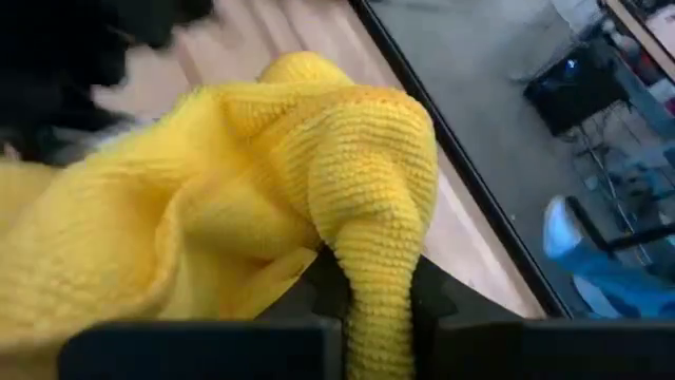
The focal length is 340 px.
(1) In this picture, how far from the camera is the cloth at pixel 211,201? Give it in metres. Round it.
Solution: Close to 0.10 m.
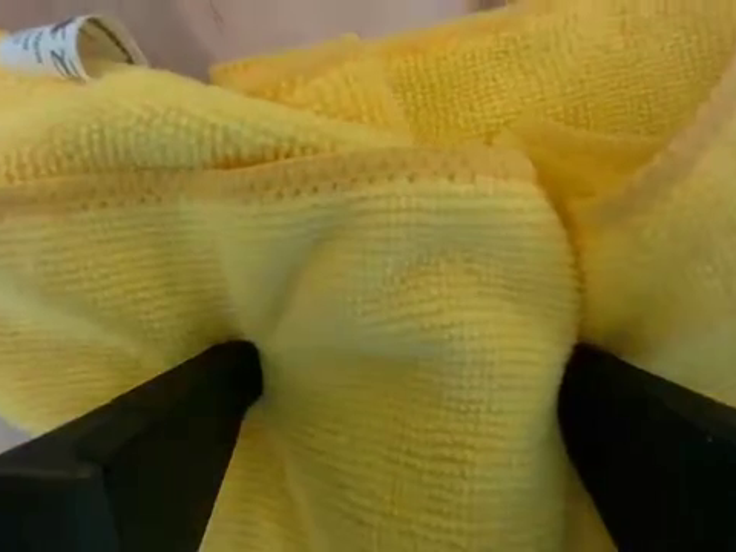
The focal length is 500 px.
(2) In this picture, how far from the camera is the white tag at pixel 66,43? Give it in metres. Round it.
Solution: Close to 0.09 m.
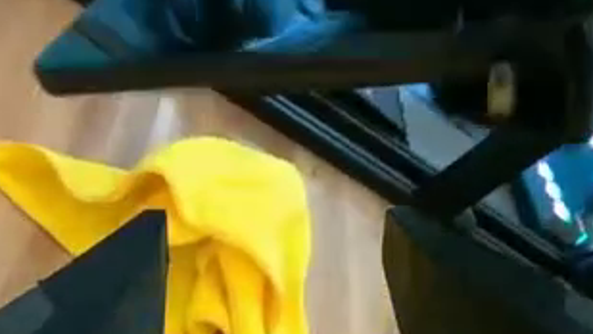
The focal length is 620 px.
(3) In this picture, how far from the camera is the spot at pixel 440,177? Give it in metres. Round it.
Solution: Close to 0.63 m.
